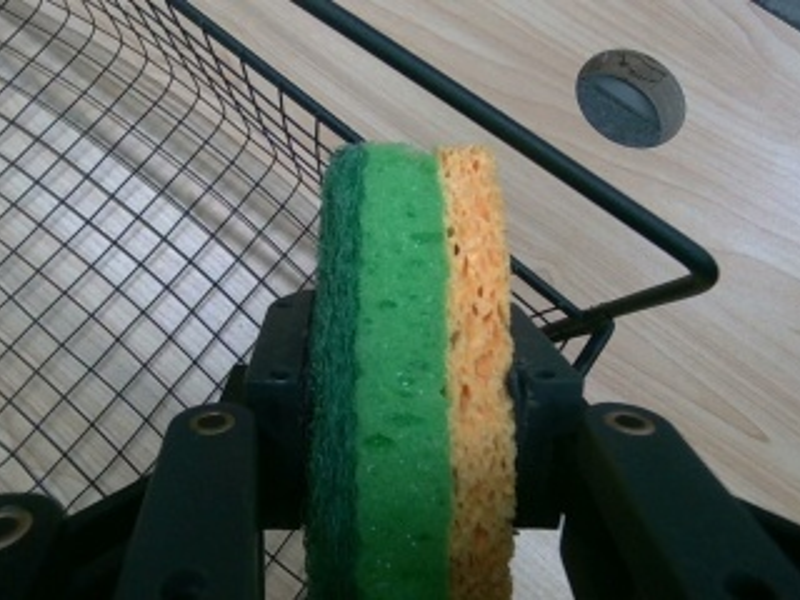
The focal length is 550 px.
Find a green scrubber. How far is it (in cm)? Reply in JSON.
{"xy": [378, 493], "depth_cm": 6.7}
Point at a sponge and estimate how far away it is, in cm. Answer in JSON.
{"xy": [408, 531], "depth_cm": 6.6}
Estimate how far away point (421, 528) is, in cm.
6.6
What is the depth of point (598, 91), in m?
0.25
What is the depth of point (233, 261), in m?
0.20
